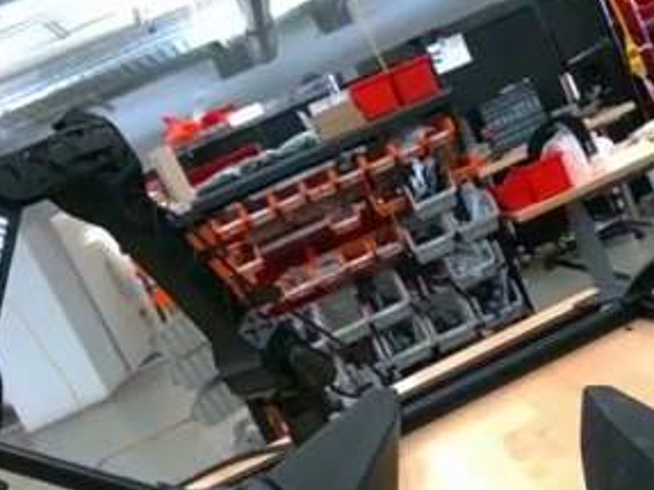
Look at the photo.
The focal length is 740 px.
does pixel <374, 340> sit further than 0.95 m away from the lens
yes
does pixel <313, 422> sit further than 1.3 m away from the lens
no
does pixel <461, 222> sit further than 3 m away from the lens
no
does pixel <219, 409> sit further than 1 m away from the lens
yes
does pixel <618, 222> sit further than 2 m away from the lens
yes
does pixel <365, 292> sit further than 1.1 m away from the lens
yes
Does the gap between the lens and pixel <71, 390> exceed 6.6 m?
no
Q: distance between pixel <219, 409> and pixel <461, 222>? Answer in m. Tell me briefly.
I get 1.24 m.
